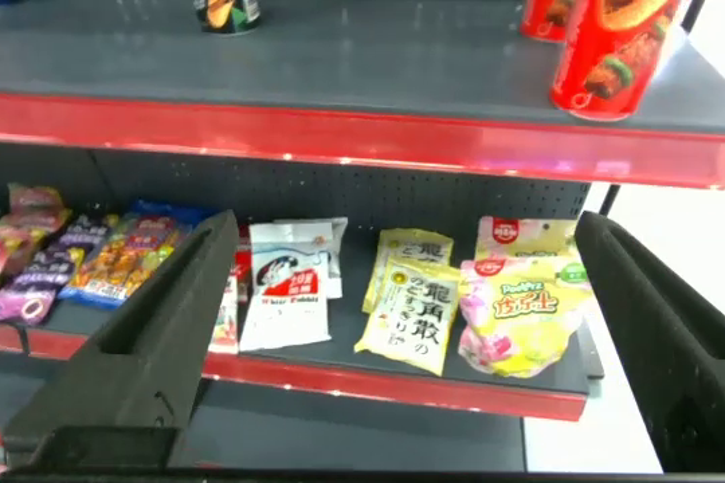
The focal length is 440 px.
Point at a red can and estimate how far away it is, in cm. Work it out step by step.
Position in the image: (620, 27)
Edge pixels: (566, 37), (654, 67)
Size in the image = sqrt((654 - 566)**2 + (67 - 37)**2) = 93 px
Real size ~ 6.2 cm
Distance = focal length * real size / size in the image = 440 * 6.2 / 93 = 29.3 cm
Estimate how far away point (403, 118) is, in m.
0.343
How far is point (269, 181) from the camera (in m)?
0.812
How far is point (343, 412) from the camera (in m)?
1.012
